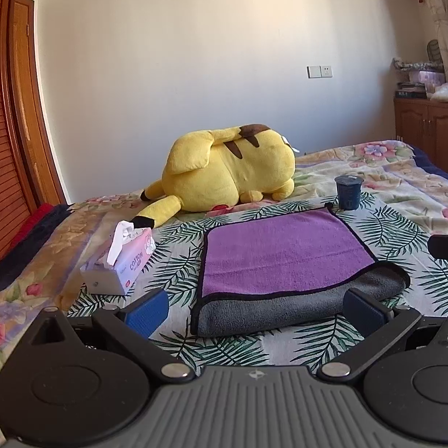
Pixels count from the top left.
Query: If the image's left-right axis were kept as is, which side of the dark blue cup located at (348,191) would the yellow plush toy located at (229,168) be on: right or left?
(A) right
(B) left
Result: B
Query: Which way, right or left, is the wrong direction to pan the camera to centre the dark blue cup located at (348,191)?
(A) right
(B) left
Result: B
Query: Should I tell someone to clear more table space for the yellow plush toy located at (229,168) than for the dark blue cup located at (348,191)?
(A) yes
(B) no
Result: A
